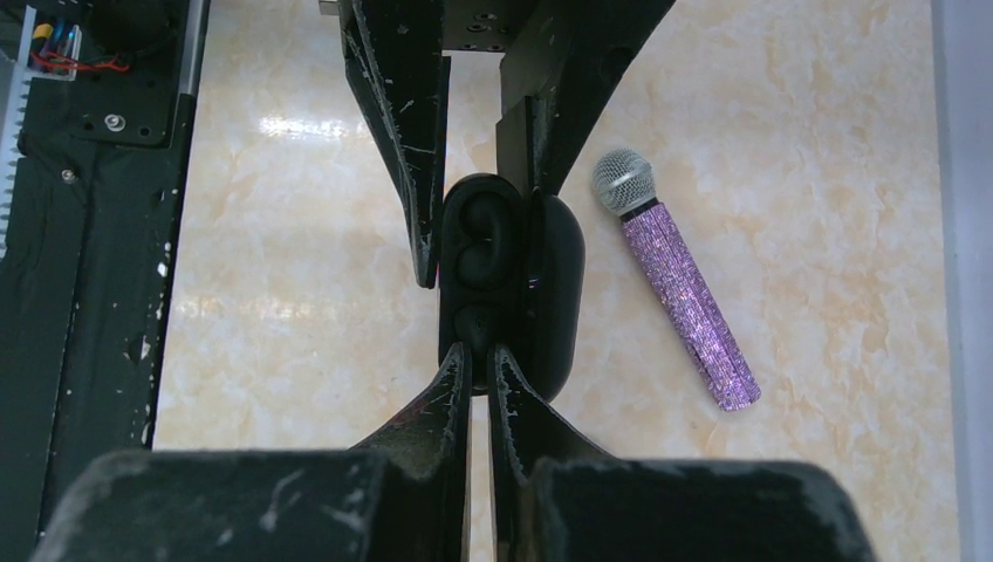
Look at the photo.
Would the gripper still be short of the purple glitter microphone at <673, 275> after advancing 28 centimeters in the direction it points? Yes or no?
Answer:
no
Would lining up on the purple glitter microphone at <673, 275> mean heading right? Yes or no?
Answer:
yes
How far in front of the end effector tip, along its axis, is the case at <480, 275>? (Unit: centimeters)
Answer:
1.0 centimeters
